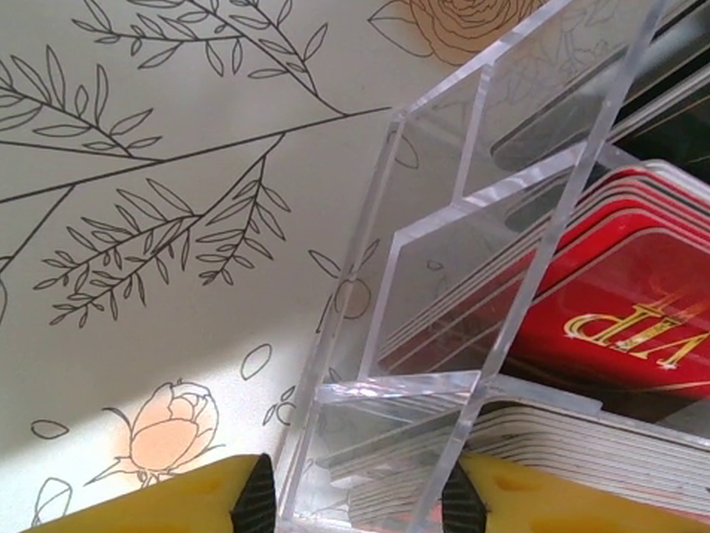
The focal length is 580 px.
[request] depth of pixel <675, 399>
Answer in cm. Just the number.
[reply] 10.7
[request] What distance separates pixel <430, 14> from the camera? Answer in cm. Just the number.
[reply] 12.5
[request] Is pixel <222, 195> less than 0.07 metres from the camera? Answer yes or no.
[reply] No
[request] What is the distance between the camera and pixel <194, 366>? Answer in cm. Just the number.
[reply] 11.4
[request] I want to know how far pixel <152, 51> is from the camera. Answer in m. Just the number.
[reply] 0.104
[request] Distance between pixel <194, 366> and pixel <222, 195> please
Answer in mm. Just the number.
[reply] 34
